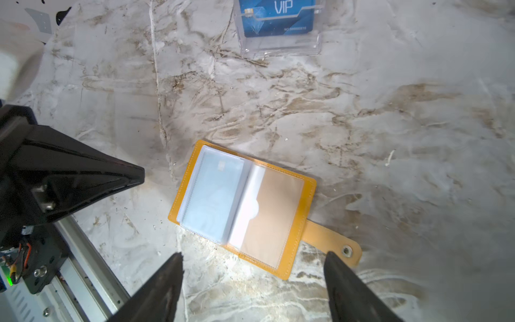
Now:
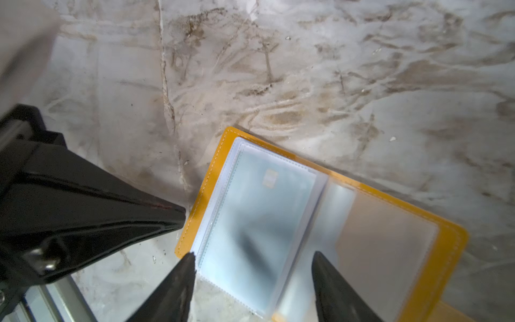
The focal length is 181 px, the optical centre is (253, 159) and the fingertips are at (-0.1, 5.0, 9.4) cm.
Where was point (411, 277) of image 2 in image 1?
[294, 209]
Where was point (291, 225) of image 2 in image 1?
[233, 190]
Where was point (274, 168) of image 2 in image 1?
[223, 159]
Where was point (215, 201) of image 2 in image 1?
[191, 183]
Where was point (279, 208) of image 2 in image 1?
[226, 182]
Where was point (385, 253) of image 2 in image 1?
[281, 199]
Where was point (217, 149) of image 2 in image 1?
[192, 153]
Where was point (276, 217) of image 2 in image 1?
[225, 187]
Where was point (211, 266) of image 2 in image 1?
[190, 220]
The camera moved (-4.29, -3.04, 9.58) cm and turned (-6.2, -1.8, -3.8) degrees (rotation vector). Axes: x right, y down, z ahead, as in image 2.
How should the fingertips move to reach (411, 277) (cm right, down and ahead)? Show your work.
Same point in image 1: (294, 209)
Lens distortion: small
With the camera's turn undone = (294, 209) rotated by (6.2, 1.8, 3.8) degrees = (296, 191)
Shift in x = 296 − 411 = -115 px
Pixels from centre = 296 − 253 = 43 px
Depth = (focal length × move right − pixels from centre × move ahead) / shift = (181 × (-4.29) − 43 × 9.58) / (-115) = (-776.49 − 411.94) / (-115) = -1188.43 / (-115) = 10.3 cm
Right of the camera ≈ 9.0 cm
Down from the camera ≈ 6.3 cm
Offset = (right, down, depth) − fingertips = (9.0, 6.3, 10.3) − (-0.1, 5.0, 9.4) = (9.1, 1.3, 0.9) cm
If I closed now, would that point be between the fingertips? no
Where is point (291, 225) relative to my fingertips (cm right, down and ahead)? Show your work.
Same point in image 1: (233, 190)
Lens distortion: small
With the camera's turn undone = (233, 190) rotated by (6.2, 1.8, 3.8) degrees = (238, 169)
Shift in y = 169 − 225 = -56 px
Pixels from centre = 169 − 159 = 10 px
Depth = (focal length × move down − pixels from centre × move ahead) / shift = (181 × (-3.04) − 10 × 9.58) / (-56) = (-550.24 − 95.8) / (-56) = -646.04 / (-56) = 11.5 cm
Right of the camera ≈ 2.4 cm
Down from the camera ≈ 3.9 cm
Offset = (right, down, depth) − fingertips = (2.4, 3.9, 11.5) − (-0.1, 5.0, 9.4) = (2.5, -1.1, 2.1) cm
If I closed now, would that point be between the fingertips? no
